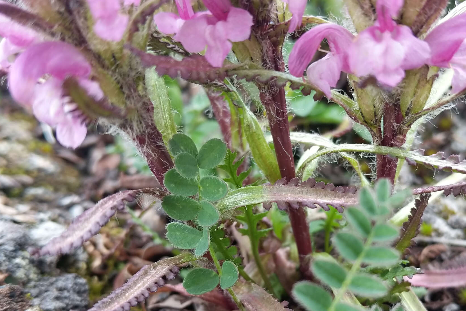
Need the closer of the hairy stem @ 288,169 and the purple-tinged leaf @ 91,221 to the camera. the purple-tinged leaf
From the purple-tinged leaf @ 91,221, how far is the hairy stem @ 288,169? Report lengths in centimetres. 5 centimetres
